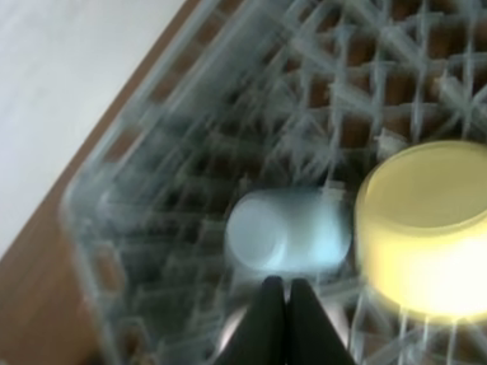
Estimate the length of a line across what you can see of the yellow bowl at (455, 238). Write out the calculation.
Actual size: about 10.8 cm
Edge pixels: (453, 141), (453, 321)
Size in pixels = 321 - 141 = 180 px
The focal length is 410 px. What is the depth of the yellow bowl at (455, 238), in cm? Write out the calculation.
Distance = focal length * actual size / size in pixels = 410 * 10.8 / 180 = 24.6 cm
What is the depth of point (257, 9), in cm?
40.8
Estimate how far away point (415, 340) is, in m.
0.318
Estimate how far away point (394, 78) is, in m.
0.360
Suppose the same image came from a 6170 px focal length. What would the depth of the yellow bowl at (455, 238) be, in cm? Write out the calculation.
Distance = focal length * actual size / size in pixels = 6170 * 10.8 / 180 = 370.2 cm
